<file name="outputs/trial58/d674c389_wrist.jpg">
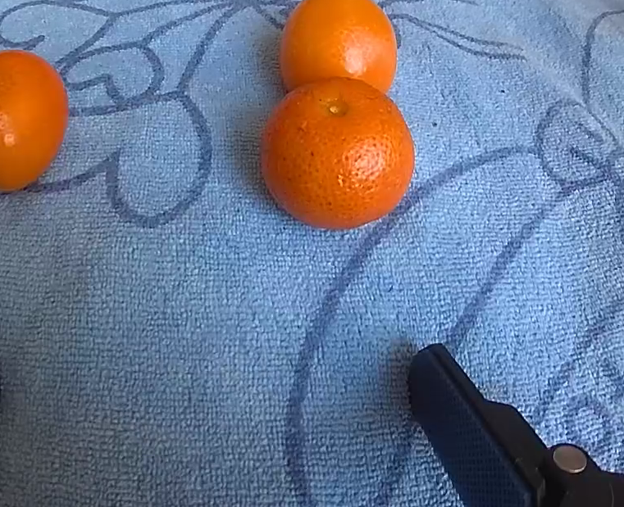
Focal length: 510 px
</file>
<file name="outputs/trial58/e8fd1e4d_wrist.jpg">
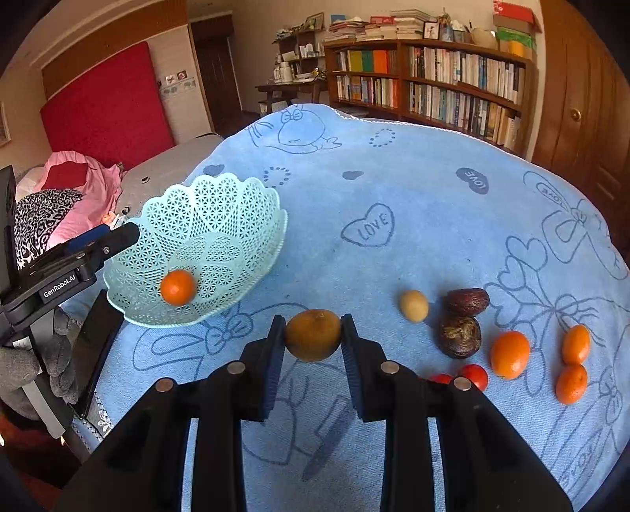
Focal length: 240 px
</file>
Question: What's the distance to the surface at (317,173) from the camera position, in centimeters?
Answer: about 37.9 cm

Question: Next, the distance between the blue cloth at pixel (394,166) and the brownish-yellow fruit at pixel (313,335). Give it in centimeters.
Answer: about 36.0 cm

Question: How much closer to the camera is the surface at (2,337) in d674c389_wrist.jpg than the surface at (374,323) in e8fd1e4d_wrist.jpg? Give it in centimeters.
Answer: 9.8 cm

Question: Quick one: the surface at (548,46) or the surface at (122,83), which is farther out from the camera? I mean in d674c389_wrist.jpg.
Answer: the surface at (548,46)

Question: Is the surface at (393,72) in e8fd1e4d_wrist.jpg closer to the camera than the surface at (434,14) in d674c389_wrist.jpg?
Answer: no

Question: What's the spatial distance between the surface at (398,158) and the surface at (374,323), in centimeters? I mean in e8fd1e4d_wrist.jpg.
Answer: about 32.1 cm

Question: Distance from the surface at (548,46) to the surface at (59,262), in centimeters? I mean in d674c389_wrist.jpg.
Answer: about 21.0 cm

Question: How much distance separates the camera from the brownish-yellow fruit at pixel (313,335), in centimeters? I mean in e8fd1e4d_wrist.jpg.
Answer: about 10.5 cm

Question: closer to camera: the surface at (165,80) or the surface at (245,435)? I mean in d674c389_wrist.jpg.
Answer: the surface at (245,435)

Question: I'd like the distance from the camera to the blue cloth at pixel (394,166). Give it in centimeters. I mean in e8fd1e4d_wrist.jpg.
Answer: about 37.5 cm

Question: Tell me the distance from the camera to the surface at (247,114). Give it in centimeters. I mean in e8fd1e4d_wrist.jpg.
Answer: about 420.4 cm

